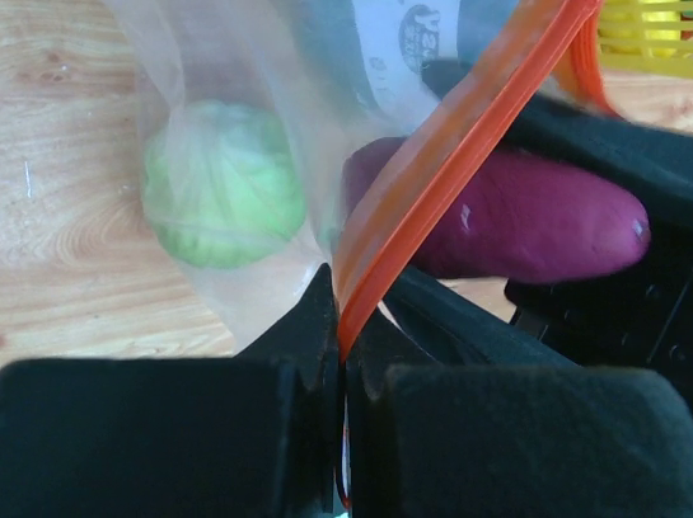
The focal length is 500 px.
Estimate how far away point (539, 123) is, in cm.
11.8
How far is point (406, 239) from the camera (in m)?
0.10
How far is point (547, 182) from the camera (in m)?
0.12
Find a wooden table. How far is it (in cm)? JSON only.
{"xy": [18, 75], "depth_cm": 27.9}
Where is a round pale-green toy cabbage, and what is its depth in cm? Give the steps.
Location: (223, 201)
Opposite edges: (192, 103), (243, 264)
Span in pixels = sqrt((243 - 192)^2 + (264 - 103)^2) = 169 px
True span: about 11.3 cm
Distance = focal length * true span / span in pixels = 500 * 11.3 / 169 = 33.4 cm
